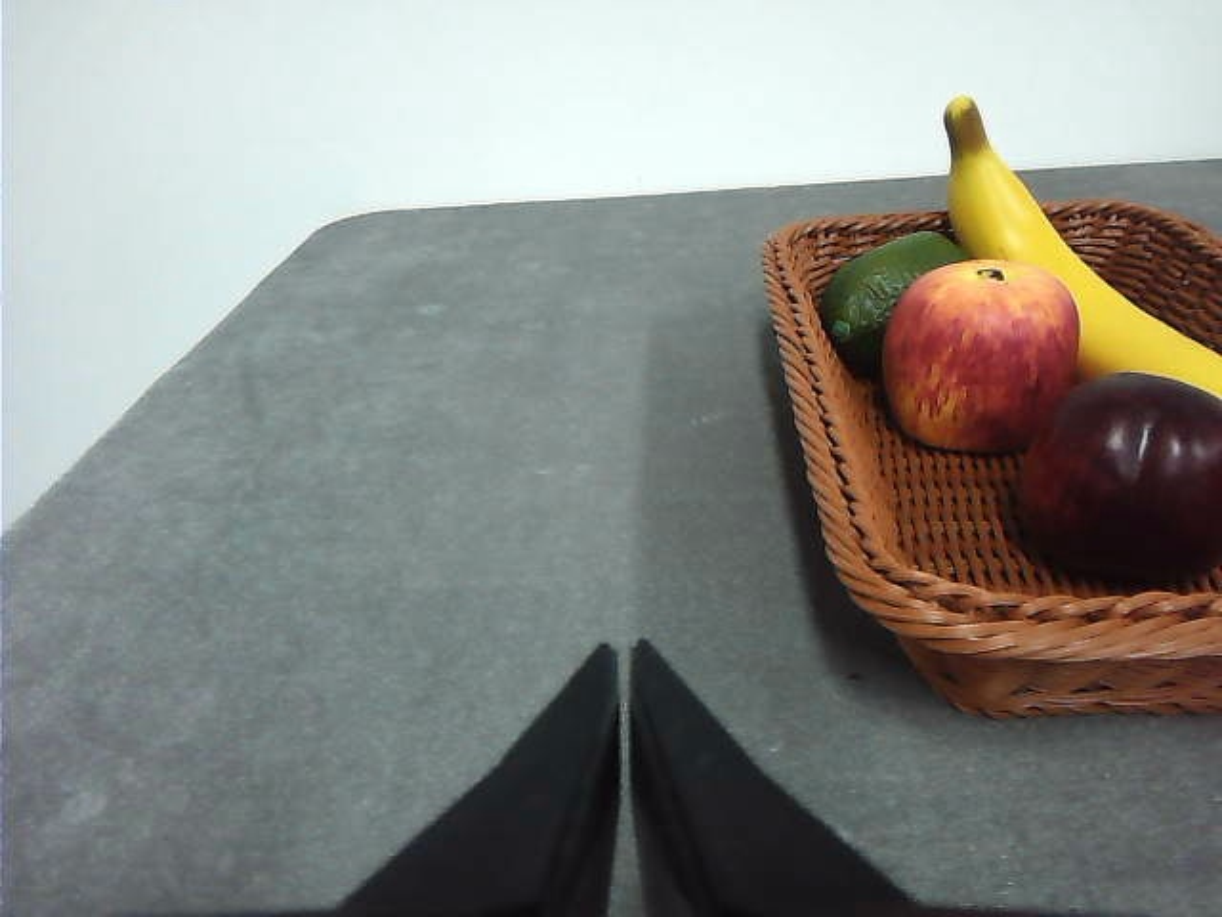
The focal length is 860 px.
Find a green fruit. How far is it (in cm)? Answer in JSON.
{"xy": [883, 291], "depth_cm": 36.8}
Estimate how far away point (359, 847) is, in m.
0.23
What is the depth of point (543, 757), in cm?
9.0
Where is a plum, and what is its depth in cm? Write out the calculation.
Pixel: (1127, 472)
Endpoints: (1118, 373), (1118, 583)
Apparent size = 583 − 373 = 210 px
Real size ≈ 6.4 cm
Distance from the camera = focal length × real size ÷ apparent size = 860 × 6.4 ÷ 210 = 26.2 cm
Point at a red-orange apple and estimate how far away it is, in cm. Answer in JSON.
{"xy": [978, 352], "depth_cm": 30.8}
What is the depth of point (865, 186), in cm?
68.2
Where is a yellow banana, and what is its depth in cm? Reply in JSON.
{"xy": [1041, 251], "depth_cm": 36.7}
